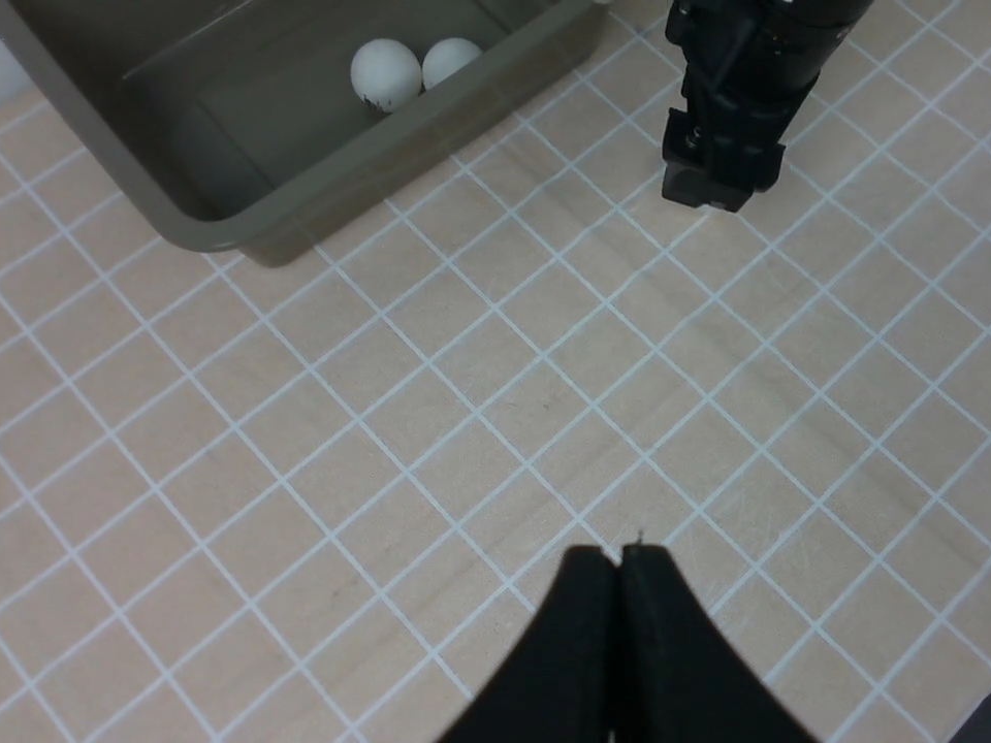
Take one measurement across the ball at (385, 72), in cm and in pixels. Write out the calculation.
Physical size ≈ 3.9 cm
Opposite edges: (356, 93), (413, 54)
Size in the image = √((413 - 356)² + (93 - 54)²) = 69 px
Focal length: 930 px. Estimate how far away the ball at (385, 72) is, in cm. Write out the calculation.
Distance from the camera = focal length × physical size / size in the image = 930 × 3.9 / 69 = 52.6 cm
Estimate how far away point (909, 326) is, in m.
0.518
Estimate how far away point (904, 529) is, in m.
0.476
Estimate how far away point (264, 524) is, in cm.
46.6
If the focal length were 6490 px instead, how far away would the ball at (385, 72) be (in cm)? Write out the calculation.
Distance from the camera = focal length × physical size / size in the image = 6490 × 3.9 / 69 = 366.8 cm
